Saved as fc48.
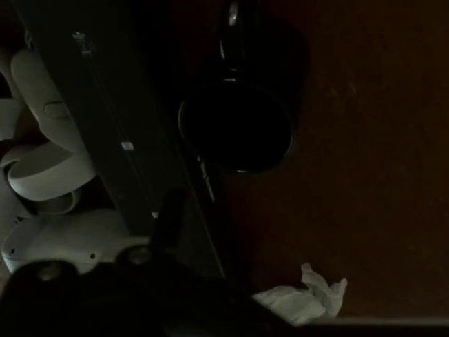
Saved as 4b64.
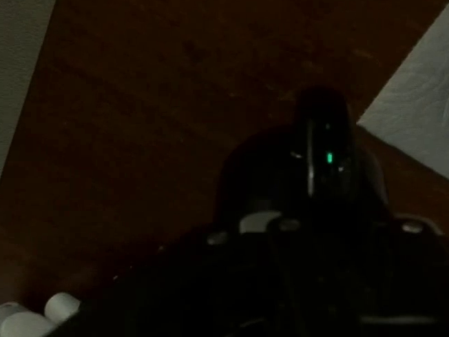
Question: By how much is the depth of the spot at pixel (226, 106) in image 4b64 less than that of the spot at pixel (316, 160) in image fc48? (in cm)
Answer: 17.9cm

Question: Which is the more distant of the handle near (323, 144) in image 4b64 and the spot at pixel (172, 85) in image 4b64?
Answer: the spot at pixel (172, 85) in image 4b64

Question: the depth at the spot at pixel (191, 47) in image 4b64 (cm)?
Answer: roughly 27.7cm

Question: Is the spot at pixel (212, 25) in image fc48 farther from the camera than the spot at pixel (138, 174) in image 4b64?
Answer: yep

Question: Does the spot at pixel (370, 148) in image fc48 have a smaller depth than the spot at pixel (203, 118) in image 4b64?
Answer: nope

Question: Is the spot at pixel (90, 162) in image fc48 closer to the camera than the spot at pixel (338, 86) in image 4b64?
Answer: nope

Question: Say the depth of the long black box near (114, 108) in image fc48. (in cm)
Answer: roughly 39.1cm

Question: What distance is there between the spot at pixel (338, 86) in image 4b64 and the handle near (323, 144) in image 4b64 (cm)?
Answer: roughly 12.3cm

